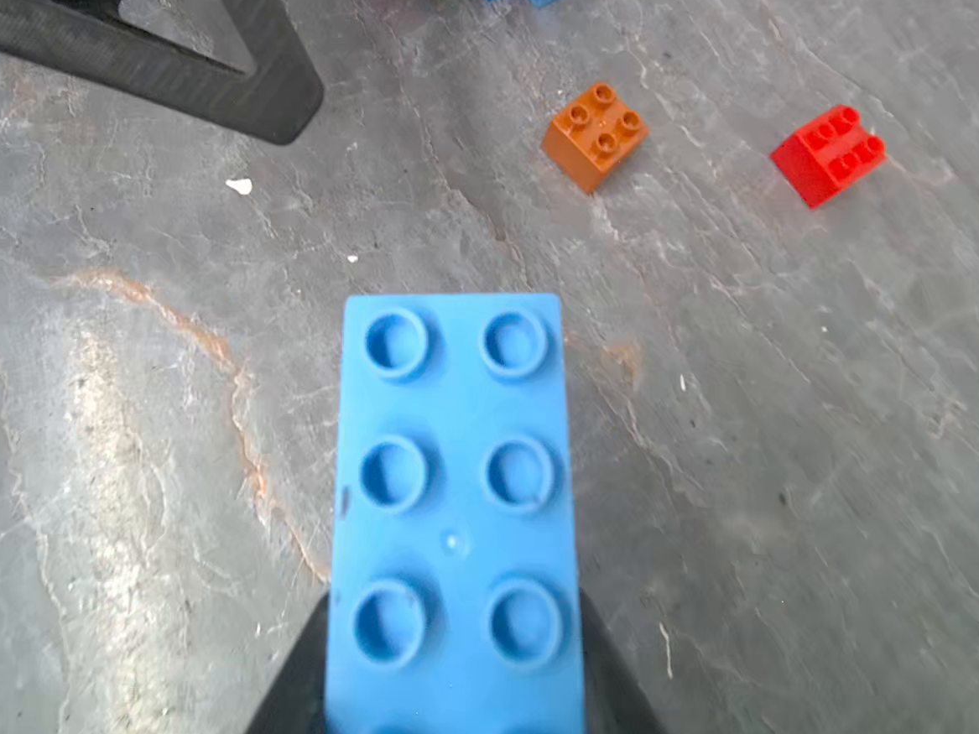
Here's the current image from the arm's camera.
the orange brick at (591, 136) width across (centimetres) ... 3.7
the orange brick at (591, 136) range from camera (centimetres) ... 24.1
